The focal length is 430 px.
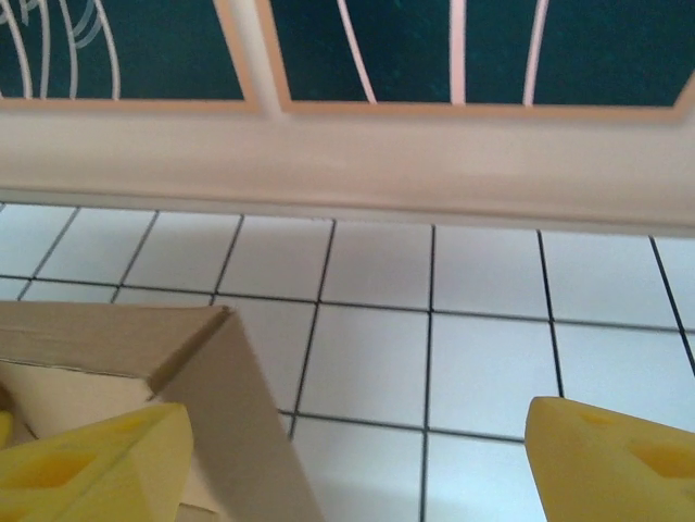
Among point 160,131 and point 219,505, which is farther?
point 160,131

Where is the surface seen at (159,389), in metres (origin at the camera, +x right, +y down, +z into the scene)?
(-0.052, 0.034, 0.117)

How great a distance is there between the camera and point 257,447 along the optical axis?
15.4 centimetres

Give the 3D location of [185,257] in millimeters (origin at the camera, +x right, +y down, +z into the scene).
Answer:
(-163, -8, 432)

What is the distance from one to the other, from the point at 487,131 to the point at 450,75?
6.2cm

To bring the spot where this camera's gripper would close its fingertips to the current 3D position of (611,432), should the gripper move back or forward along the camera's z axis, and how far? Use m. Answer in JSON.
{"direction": "back", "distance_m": 0.021}

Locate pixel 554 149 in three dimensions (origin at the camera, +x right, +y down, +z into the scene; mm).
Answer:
(182, -102, 374)

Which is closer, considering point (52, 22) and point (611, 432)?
point (611, 432)

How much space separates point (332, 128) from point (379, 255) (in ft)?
0.409

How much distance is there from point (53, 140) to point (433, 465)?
1.630 feet

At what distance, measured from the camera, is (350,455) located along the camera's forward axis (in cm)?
31.1

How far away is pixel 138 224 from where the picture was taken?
18.25 inches

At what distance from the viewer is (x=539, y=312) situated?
362mm

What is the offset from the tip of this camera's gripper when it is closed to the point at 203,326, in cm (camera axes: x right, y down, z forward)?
(-4.8, -1.5, 4.3)

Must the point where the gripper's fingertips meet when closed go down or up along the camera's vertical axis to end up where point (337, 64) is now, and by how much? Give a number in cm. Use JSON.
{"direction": "up", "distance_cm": 19.6}

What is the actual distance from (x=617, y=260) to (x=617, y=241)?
0.021 m

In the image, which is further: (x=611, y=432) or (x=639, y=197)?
(x=639, y=197)

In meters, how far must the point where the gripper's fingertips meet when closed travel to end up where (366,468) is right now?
0.239

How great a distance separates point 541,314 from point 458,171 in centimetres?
15.1

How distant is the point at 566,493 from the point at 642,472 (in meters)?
0.020

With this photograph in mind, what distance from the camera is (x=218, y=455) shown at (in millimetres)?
134

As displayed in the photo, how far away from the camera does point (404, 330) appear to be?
0.365 meters

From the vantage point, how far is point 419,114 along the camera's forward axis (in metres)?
0.368

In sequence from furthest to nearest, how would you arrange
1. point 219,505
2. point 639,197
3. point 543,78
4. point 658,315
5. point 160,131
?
point 160,131 > point 639,197 > point 658,315 > point 543,78 > point 219,505

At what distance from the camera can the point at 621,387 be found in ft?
1.052

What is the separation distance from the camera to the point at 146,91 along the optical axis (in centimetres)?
39.2

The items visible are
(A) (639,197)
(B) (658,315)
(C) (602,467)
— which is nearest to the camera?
(C) (602,467)
